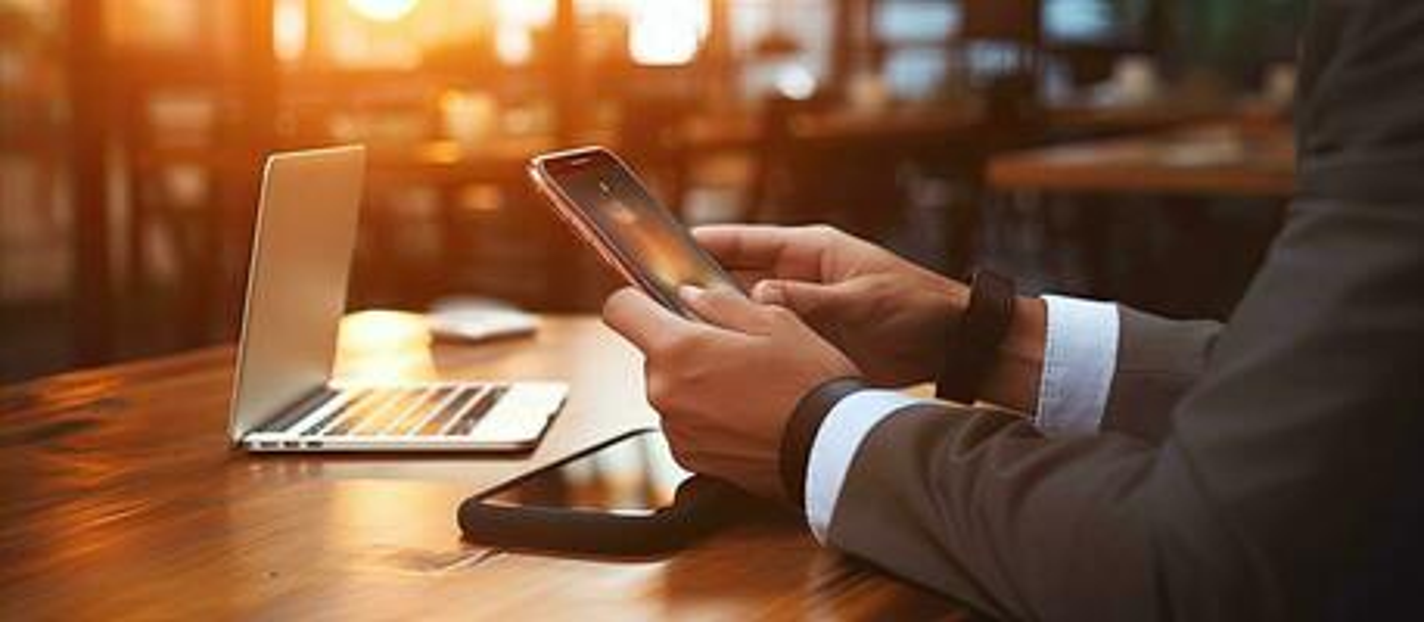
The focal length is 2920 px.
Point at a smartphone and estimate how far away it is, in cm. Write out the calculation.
Pixel: (626, 225)
Endpoints: (539, 157), (738, 290)
Apparent size = sqrt((738 - 539)^2 + (290 - 157)^2) = 239 px
Real size ≈ 14.0 cm
Distance = focal length * real size / apparent size = 2920 * 14.0 / 239 = 171.0 cm
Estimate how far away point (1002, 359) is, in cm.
183.0
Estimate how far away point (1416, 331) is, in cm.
133.7
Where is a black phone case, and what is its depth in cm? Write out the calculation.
Pixel: (601, 524)
Endpoints: (461, 530), (744, 502)
Apparent size = sqrt((744 - 461)^2 + (530 - 502)^2) = 284 px
Real size ≈ 15.2 cm
Distance = focal length * real size / apparent size = 2920 * 15.2 / 284 = 156.3 cm
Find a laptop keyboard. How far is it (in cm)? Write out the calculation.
Pixel: (393, 412)
Endpoints: (265, 430), (508, 390)
Apparent size = sqrt((508 - 265)^2 + (430 - 390)^2) = 246 px
Real size ≈ 16.0 cm
Distance = focal length * real size / apparent size = 2920 * 16.0 / 246 = 189.9 cm
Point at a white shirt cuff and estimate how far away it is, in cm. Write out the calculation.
Pixel: (844, 449)
Endpoints: (806, 520), (878, 390)
Apparent size = sqrt((878 - 806)^2 + (520 - 390)^2) = 149 px
Real size ≈ 7.7 cm
Distance = focal length * real size / apparent size = 2920 * 7.7 / 149 = 150.9 cm
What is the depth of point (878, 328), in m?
1.82
